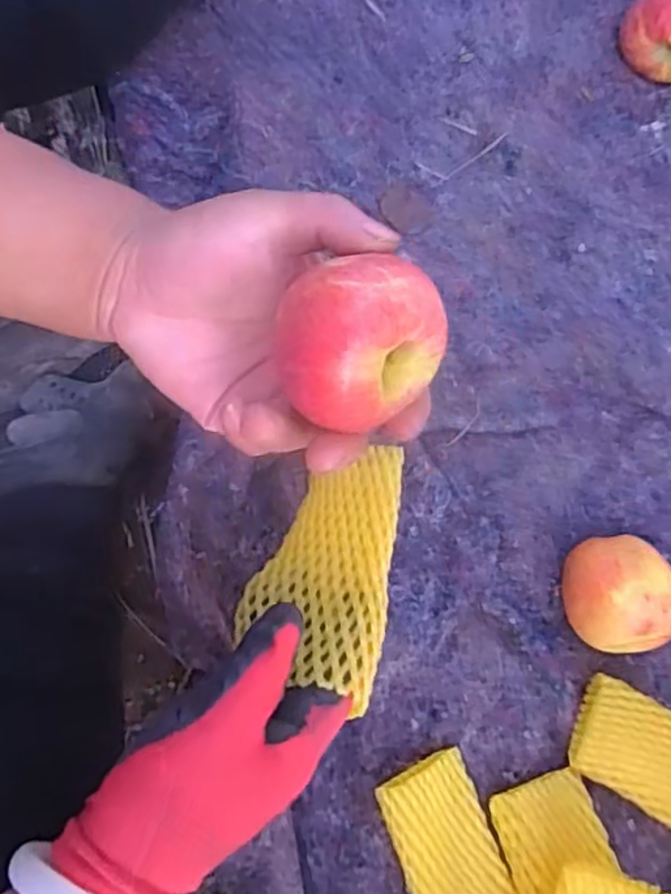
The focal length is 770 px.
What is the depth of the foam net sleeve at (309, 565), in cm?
42.8
